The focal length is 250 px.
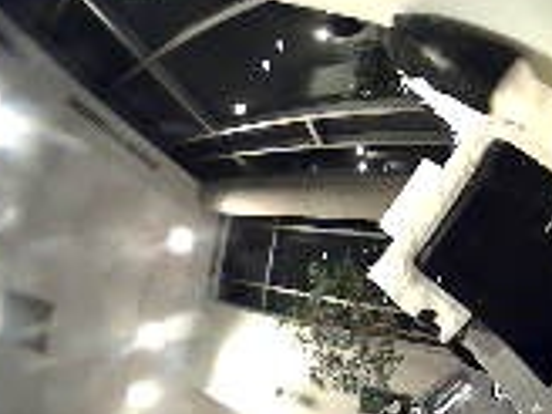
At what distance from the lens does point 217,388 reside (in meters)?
3.56

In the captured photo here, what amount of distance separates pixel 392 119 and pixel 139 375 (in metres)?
4.98

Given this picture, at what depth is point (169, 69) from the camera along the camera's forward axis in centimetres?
263.4

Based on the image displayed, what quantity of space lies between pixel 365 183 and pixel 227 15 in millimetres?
2183

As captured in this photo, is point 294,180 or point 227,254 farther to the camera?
point 227,254

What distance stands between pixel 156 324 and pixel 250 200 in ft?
8.19

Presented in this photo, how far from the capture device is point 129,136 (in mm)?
3500

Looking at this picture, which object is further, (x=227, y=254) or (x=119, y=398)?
(x=227, y=254)

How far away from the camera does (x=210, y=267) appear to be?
15.347ft

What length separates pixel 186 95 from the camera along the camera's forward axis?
2918 mm

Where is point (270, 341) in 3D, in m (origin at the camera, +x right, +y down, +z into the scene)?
(-0.128, 2.041, 3.598)

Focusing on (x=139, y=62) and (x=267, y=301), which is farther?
(x=267, y=301)

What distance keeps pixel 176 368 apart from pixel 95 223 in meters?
2.77

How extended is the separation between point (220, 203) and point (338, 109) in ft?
7.91

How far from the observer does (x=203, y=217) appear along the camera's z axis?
15.010 feet

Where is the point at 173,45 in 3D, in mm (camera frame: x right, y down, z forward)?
(-1090, -1660, 2350)

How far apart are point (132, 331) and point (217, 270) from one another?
1.83 metres

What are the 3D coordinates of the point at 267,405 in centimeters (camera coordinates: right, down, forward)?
(-22.6, 287.3, 309.0)

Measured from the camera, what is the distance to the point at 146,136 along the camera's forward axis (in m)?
3.73

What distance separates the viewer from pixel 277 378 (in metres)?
3.24

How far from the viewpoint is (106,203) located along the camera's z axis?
3213 mm
